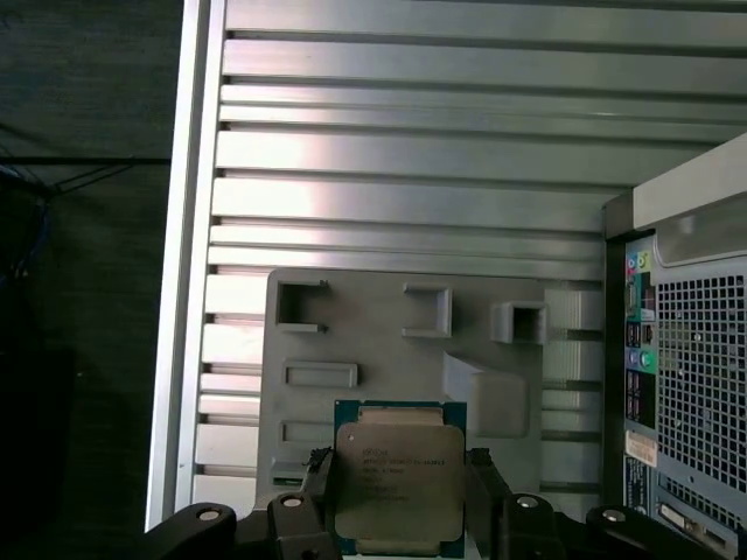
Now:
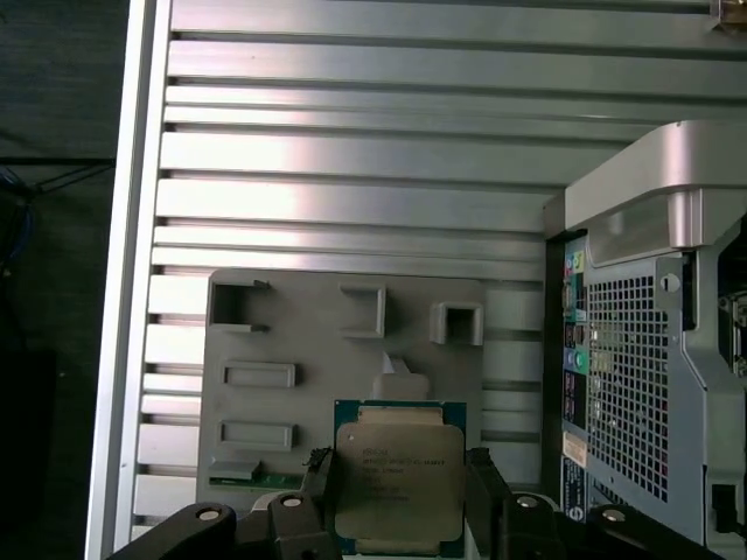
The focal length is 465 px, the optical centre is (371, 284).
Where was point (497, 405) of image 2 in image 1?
[556, 404]
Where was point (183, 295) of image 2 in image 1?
[240, 295]
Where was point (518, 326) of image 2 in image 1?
[575, 325]
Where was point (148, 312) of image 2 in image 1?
[205, 311]
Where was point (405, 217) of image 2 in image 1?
[463, 217]
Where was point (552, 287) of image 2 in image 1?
[614, 287]
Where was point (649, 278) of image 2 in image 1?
[737, 277]
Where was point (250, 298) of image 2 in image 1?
[306, 298]
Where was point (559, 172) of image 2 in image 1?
[617, 171]
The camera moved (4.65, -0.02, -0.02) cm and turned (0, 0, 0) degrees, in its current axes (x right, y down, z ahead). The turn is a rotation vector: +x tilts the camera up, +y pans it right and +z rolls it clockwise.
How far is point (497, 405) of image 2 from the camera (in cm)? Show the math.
Same point in image 1: (556, 404)
Lens distortion: small
Without the rotation = (556, 404) rotated by (0, 0, 0) degrees = (556, 404)
Disparity in x = 556 − 497 = 59 px
Pixels from centre = 556 − 371 = 185 px
Depth = (focal length × move right − pixels from centre × move ahead) ÷ disparity = (465 × 4.65 − 185 × (-0.02)) ÷ 59 = (2162.25 − (-3.7)) ÷ 59 = 2165.95 ÷ 59 = 36.7 cm
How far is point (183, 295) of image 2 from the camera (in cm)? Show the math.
Same point in image 1: (240, 295)
Lens distortion: small
Without the rotation = (240, 295) rotated by (0, 0, 0) degrees = (240, 295)
Disparity in x = 240 − 183 = 57 px
Pixels from centre = 240 − 371 = -131 px
Depth = (focal length × move right − pixels from centre × move ahead) ÷ disparity = (465 × 4.65 − (-131) × (-0.02)) ÷ 57 = (2162.25 − 2.62) ÷ 57 = 2159.63 ÷ 57 = 37.9 cm
